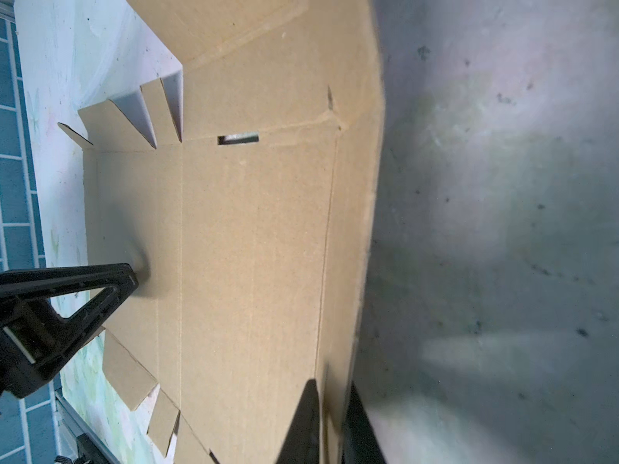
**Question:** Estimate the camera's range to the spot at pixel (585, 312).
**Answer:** Looks like 6.6 centimetres.

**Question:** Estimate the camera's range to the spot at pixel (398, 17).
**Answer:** Looks like 9.3 centimetres.

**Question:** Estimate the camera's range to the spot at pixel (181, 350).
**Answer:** Looks like 19.0 centimetres.

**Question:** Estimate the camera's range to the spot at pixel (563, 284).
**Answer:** Looks like 6.9 centimetres.

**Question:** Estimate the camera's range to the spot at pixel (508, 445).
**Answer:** Looks like 7.8 centimetres.

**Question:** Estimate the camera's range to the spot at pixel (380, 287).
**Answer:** Looks like 10.2 centimetres.

